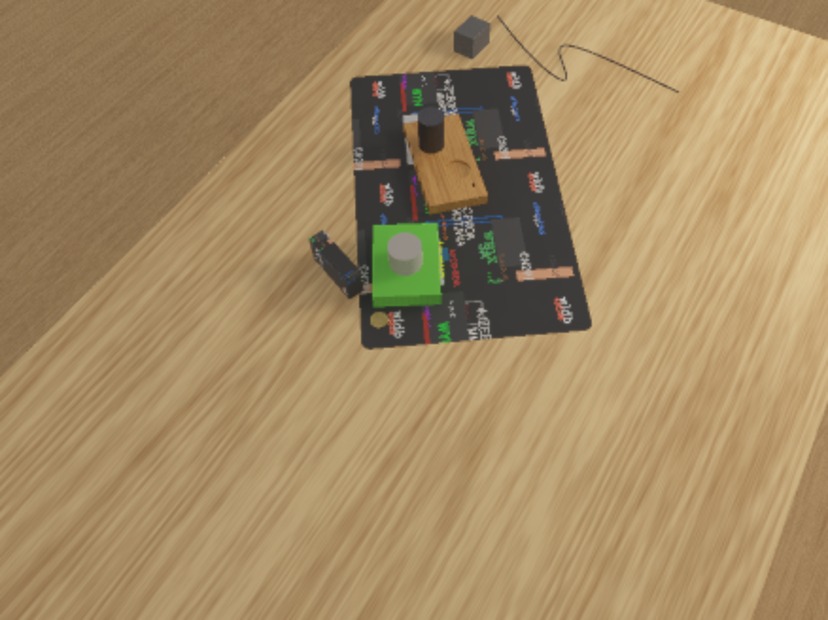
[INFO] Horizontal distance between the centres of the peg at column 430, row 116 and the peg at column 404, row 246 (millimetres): 229 mm
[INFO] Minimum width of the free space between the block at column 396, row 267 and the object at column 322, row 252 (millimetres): 14 mm
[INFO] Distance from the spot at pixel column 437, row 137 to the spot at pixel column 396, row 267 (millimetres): 236 mm
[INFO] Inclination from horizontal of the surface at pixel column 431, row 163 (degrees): 1°
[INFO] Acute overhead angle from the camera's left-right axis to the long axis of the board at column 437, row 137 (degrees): 77°
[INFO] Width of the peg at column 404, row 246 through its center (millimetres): 46 mm
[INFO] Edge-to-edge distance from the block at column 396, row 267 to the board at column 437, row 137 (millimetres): 36 mm
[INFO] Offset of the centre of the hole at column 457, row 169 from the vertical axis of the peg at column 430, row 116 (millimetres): 65 mm
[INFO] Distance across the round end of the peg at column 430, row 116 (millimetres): 40 mm
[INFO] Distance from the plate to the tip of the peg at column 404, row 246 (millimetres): 36 mm
